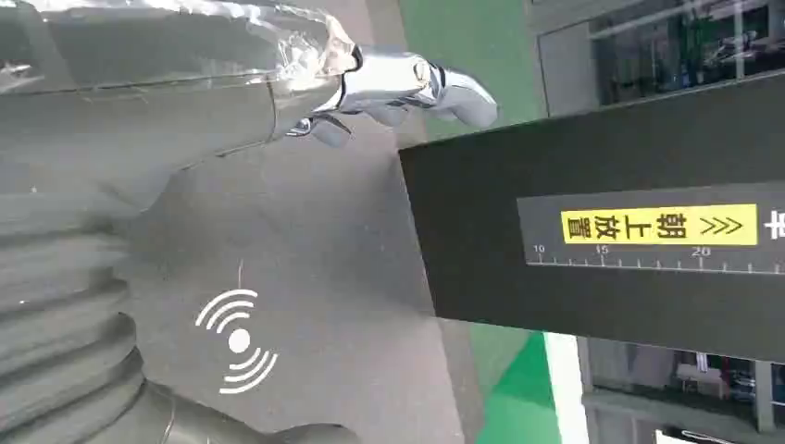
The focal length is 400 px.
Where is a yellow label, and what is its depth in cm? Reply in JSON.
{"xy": [712, 224], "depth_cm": 20.2}
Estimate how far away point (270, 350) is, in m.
0.223
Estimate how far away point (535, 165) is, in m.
0.250
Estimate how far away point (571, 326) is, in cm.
26.4
